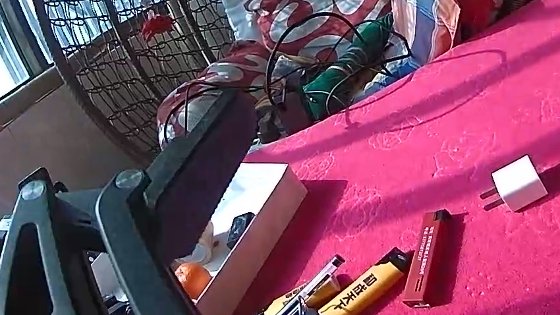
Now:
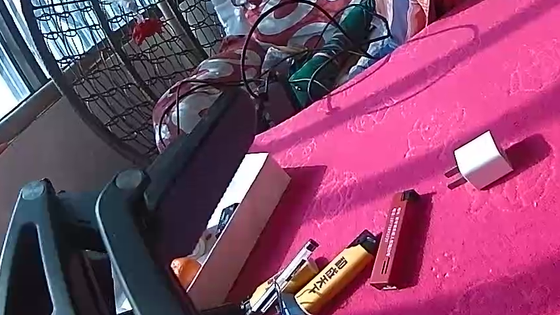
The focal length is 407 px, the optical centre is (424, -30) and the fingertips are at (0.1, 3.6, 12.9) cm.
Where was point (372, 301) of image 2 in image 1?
out of view
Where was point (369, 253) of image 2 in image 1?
[400, 270]
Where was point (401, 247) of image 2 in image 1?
[435, 266]
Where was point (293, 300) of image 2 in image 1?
out of view
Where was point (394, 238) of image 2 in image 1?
[427, 257]
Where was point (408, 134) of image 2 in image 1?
[436, 154]
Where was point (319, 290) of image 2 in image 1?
[346, 307]
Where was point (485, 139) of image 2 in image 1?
[523, 163]
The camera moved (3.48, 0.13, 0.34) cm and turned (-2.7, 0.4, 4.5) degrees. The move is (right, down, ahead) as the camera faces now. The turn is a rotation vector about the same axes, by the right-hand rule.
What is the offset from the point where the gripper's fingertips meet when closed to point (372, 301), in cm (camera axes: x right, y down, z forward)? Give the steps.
Same point in image 1: out of view, so can't triangulate
Depth by eye: about 19.2 cm
Right of the camera: about -3.3 cm
Down from the camera: about 20.9 cm
Offset = (right, down, depth) - fingertips = (-3.3, 20.9, 19.2) - (0.1, 3.6, 12.9) = (-3.4, 17.3, 6.3) cm
Is that point where the fingertips would close? no
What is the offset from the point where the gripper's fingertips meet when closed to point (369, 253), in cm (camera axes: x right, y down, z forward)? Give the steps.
Same point in image 1: (400, 270)
Lens distortion: too large to triangulate
Depth by eye: about 22.3 cm
Right of the camera: about -3.7 cm
Down from the camera: about 19.0 cm
Offset = (right, down, depth) - fingertips = (-3.7, 19.0, 22.3) - (0.1, 3.6, 12.9) = (-3.8, 15.4, 9.4) cm
Is that point where the fingertips would close? no
